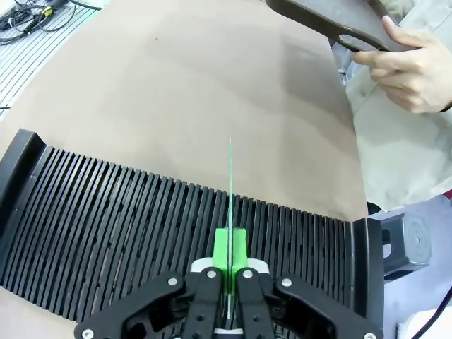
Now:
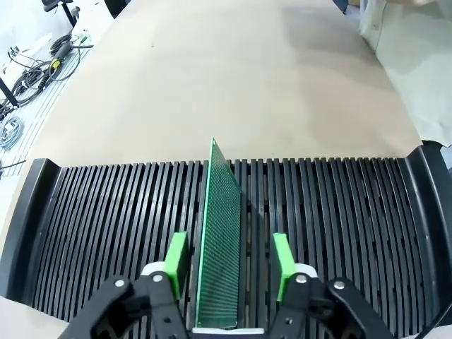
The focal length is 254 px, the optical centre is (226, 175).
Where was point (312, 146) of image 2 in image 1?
[277, 193]
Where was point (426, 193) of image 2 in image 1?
[360, 253]
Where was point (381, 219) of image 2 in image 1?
[321, 266]
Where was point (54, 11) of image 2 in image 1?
out of view
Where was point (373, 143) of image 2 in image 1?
[328, 201]
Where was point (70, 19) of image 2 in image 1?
out of view
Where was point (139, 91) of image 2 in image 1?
[135, 85]
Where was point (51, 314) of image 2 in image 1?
[22, 296]
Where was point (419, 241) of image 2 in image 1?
[345, 290]
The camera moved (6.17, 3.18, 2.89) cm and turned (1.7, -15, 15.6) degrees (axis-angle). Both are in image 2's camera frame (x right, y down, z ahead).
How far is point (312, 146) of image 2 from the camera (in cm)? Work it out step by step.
In image 1: (277, 193)
Lens distortion: small
Without the rotation = (277, 193) rotated by (-1.7, 15, -15.6) degrees = (356, 177)
Parallax in x = 356 − 312 = 44 px
Pixels from centre = 356 − 226 = 130 px
Depth = (focal length × move right − pixels from centre × move ahead) ÷ parallax = (254 × 6.17 − 130 × 2.89) ÷ 44 = (1567.18 − 375.7) ÷ 44 = 1191.48 ÷ 44 = 27.1 cm
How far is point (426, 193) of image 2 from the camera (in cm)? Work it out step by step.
In image 1: (360, 253)
Lens distortion: too large to triangulate
Depth ≈ 19.4 cm
